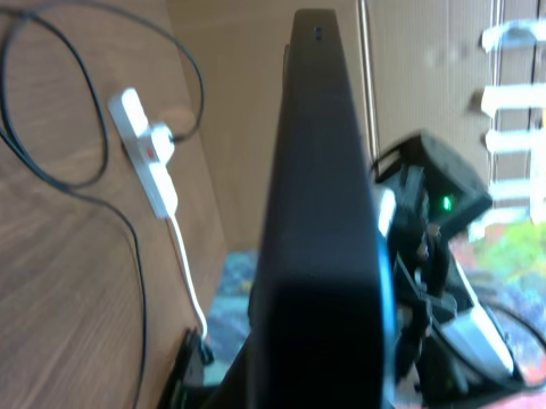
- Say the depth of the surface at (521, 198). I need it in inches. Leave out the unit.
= 39.4
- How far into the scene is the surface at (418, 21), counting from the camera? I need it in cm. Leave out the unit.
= 84.3
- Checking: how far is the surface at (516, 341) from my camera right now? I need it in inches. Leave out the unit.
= 46.0
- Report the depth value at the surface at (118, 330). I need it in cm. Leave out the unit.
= 46.8
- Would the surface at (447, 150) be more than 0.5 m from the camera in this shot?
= No
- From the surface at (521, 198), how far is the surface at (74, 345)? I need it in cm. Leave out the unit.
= 110.0
